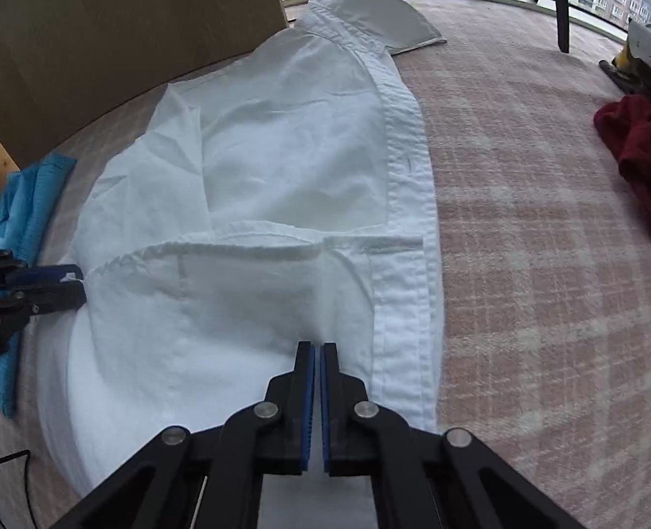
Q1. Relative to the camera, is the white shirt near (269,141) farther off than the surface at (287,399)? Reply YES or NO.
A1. YES

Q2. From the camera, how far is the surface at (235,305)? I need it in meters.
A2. 0.119m

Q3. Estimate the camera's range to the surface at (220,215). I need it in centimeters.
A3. 14.9cm

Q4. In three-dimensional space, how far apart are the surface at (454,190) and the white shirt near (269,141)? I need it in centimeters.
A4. 10.8cm

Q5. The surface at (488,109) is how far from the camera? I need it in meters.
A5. 0.167m

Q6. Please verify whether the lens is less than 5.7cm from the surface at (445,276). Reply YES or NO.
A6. NO

